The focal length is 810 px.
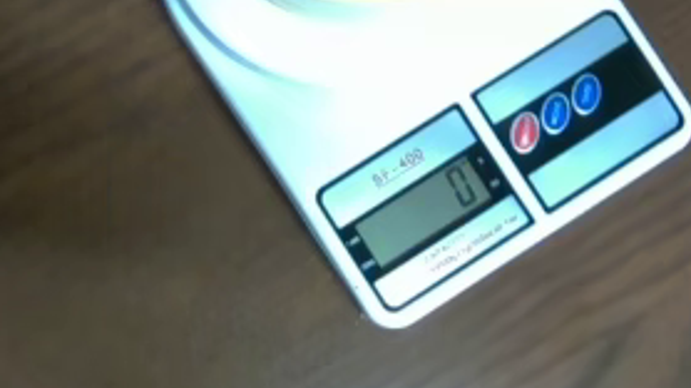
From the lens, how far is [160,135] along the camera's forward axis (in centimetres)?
33.3

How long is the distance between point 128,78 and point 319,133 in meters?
0.087

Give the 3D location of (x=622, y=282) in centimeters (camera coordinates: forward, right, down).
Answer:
(34.3, 10.7, 3.6)

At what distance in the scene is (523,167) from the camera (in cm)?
33.2

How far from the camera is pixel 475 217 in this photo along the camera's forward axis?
12.79 inches

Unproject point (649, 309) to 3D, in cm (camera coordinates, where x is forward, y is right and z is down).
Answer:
(34.2, 11.7, 4.6)

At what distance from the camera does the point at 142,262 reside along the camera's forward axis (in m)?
0.318

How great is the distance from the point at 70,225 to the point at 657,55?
0.832 feet

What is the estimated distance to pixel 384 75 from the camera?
1.073ft

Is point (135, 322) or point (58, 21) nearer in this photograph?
point (135, 322)

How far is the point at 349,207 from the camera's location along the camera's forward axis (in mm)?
315

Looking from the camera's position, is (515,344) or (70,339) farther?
(515,344)

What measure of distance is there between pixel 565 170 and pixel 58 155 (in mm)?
203

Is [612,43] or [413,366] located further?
[612,43]

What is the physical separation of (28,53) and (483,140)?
0.628 feet

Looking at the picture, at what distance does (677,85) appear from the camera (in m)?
0.368

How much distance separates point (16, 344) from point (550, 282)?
215mm

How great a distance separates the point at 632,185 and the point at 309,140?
13.4cm

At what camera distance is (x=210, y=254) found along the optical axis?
12.71 inches

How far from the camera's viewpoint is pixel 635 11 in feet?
1.228

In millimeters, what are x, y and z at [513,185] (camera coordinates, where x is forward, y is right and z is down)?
(330, 62, -3)
